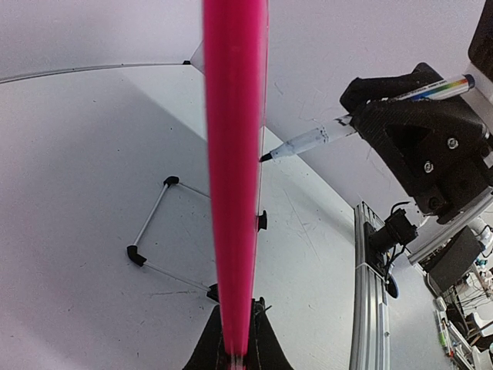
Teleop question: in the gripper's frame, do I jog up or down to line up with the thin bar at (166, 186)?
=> Down.
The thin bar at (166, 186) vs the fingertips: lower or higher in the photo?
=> Higher.
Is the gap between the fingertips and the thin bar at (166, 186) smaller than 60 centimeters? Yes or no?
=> Yes.
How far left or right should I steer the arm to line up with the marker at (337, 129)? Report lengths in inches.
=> Right 2 inches.
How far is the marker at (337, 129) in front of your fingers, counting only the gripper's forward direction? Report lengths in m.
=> 0.06 meters.
